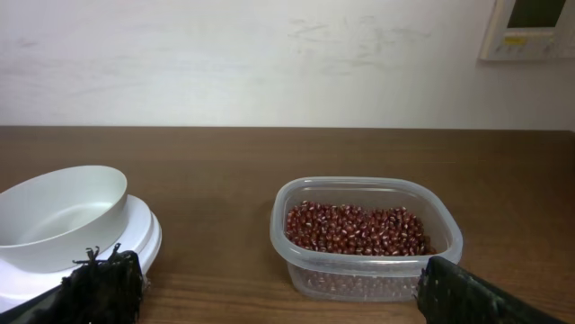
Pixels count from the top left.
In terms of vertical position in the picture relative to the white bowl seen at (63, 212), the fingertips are further down.
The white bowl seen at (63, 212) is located 326mm from the end effector's fingertips.
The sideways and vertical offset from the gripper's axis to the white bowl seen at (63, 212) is 242mm to the left and 110mm down.
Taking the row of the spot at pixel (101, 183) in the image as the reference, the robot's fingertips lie below it.
